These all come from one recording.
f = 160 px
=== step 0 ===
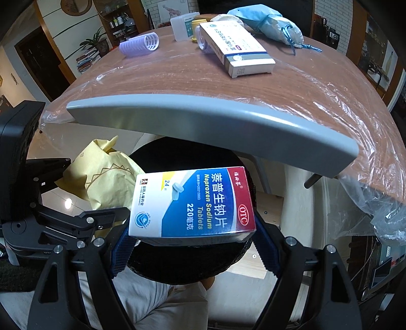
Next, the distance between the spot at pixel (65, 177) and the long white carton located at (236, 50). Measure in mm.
238

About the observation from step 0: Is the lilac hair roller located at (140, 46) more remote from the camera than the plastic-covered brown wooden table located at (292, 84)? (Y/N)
Y

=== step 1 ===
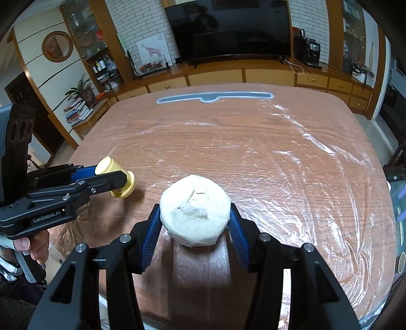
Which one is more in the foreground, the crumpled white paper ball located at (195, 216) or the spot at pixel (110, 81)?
crumpled white paper ball located at (195, 216)

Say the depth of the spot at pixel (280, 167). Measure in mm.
173

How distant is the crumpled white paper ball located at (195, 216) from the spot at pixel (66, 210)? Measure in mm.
91

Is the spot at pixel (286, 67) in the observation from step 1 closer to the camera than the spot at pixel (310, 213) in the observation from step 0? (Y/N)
N

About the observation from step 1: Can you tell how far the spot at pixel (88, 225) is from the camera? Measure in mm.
187

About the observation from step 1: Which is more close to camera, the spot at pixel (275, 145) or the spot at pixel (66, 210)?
spot at pixel (66, 210)

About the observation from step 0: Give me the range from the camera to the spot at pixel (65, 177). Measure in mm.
145

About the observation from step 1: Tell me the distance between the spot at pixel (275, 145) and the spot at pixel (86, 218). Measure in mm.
302

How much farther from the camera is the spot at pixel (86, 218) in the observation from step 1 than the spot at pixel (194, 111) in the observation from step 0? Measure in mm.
104

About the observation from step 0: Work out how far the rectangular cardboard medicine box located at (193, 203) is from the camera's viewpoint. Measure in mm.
99

